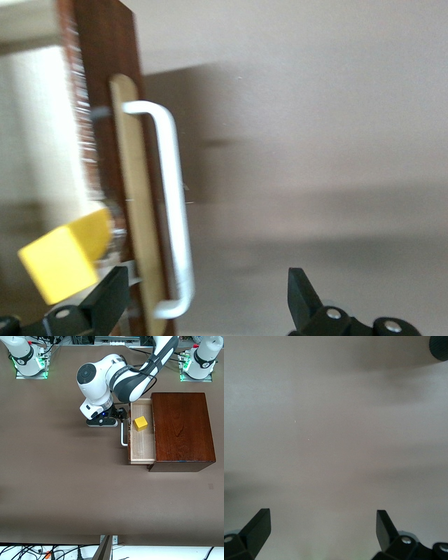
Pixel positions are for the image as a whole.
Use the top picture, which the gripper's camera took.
the handle near <172, 203> depth value: 8 inches
distant one of the yellow block near <63, 255>, point <400, 191>: Point <400, 191>
estimated 3D distance, the yellow block near <63, 255> to point <339, 285>: 12 inches
point <44, 321>-point <292, 134> closer to camera: Point <44, 321>
point <339, 284> depth from viewpoint: 13 inches
point-to-point distance point <44, 321>–the handle near <172, 203>: 4 inches
